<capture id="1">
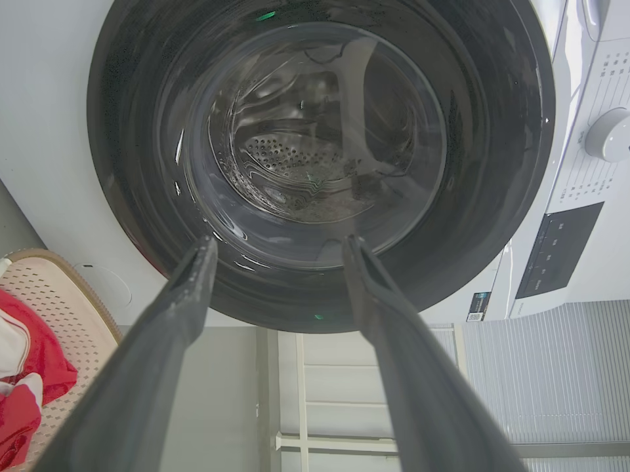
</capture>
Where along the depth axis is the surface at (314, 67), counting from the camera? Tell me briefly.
372 mm.
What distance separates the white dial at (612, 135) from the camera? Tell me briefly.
Approximately 371 mm.
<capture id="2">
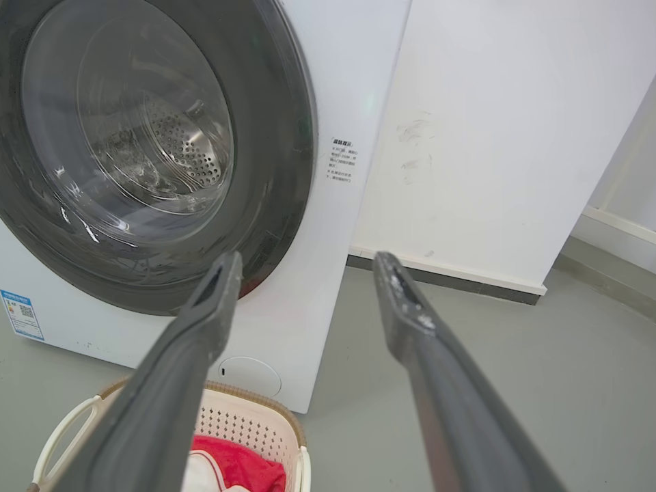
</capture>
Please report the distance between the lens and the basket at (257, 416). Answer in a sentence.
I'd estimate 512 mm.
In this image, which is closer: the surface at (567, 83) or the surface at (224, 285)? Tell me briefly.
The surface at (224, 285), it seems.
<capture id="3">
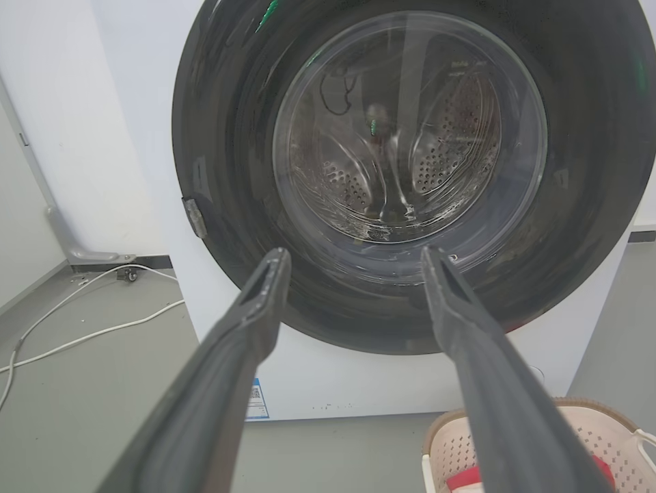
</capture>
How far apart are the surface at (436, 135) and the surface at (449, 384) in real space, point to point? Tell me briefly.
approx 422 mm
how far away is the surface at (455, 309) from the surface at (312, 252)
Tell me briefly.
378 mm
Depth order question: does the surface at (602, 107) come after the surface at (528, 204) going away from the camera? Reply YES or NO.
NO
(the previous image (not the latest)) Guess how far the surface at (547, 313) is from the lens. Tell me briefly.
Around 1134 mm.
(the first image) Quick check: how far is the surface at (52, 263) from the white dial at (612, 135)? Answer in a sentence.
They're about 706 mm apart.
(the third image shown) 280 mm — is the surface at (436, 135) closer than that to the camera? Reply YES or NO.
NO
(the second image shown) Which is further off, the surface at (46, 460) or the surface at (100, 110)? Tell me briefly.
Probably the surface at (100, 110).
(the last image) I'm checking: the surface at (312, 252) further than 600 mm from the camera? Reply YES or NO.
NO
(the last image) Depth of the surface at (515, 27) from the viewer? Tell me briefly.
Maybe 282 mm.
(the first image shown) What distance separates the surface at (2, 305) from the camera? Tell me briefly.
Depth: 420 mm.
